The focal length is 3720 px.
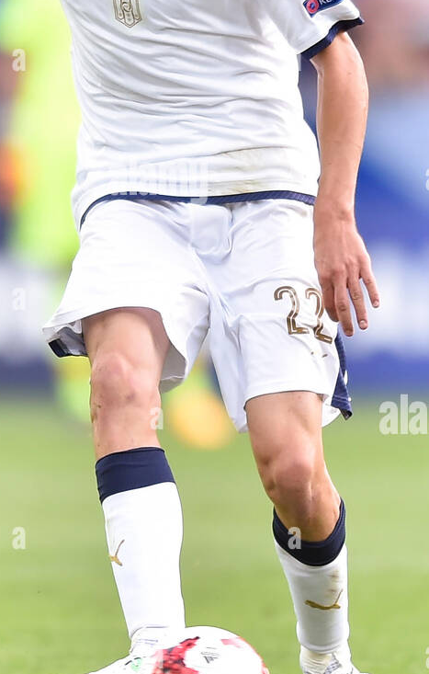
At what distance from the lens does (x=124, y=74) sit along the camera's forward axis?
318 inches

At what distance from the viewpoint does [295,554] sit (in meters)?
7.94

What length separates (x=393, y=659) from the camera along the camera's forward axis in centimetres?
990

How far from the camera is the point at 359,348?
22106mm

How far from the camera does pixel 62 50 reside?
1888 cm

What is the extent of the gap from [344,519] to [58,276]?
1229 cm

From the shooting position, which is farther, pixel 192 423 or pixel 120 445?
pixel 192 423

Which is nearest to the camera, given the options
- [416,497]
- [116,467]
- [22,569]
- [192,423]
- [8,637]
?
[116,467]

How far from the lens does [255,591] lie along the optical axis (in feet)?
40.0

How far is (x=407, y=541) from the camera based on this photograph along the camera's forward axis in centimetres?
1406

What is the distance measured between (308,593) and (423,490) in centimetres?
848

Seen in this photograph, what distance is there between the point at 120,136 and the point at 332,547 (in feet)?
3.35

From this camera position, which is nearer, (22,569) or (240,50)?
(240,50)

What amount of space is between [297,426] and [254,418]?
5.1 inches

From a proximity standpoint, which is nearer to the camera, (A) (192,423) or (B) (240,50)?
(B) (240,50)

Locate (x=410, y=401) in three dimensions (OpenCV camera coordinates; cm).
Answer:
(116, 38, 2203)

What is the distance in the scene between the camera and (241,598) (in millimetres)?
11932

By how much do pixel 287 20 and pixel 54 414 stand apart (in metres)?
13.7

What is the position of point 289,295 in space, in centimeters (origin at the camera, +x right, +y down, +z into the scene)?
(16, -9, 787)

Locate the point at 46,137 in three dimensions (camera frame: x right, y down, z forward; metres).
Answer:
(-0.88, -1.05, 19.53)

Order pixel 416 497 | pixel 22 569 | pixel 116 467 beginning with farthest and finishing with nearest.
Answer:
pixel 416 497
pixel 22 569
pixel 116 467

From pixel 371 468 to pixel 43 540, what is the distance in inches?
157

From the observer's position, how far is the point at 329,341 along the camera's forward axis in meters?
7.93
